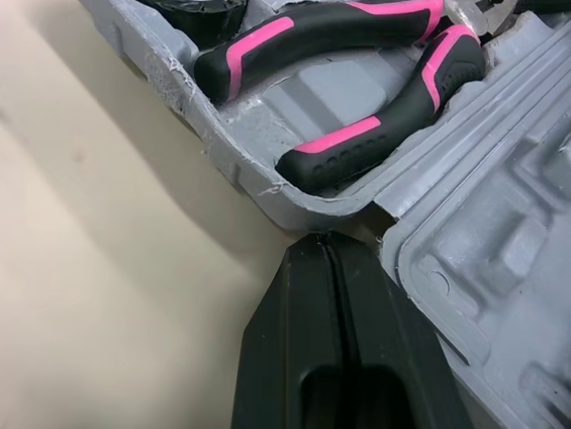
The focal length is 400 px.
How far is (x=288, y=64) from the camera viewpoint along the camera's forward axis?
0.116m

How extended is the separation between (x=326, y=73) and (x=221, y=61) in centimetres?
3.6

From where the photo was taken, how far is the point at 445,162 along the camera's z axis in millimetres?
103

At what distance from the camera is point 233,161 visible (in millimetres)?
91

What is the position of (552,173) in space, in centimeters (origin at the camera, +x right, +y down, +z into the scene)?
(8.9, -1.4, 12.9)

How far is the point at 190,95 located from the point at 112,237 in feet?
0.127

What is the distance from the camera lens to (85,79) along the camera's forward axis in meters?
0.114

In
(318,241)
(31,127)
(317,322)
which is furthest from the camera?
(31,127)

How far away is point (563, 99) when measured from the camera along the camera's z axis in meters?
0.145

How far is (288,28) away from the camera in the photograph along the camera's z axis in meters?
0.109

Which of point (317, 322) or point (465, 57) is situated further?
point (465, 57)

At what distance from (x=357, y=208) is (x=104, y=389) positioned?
65mm

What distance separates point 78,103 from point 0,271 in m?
0.049

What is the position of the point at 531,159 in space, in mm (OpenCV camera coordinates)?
(83, -19, 131)

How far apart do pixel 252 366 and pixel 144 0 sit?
0.317ft

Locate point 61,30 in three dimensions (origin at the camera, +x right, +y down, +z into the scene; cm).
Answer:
(-6.8, -5.5, 11.9)

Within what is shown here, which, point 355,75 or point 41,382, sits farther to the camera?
point 355,75

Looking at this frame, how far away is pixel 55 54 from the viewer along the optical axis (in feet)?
0.380

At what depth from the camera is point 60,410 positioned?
0.257 feet

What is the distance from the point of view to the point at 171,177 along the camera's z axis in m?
0.105

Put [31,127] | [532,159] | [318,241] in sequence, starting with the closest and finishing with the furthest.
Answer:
[318,241], [31,127], [532,159]

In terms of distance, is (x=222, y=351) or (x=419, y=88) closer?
(x=222, y=351)

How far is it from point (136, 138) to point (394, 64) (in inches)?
3.43
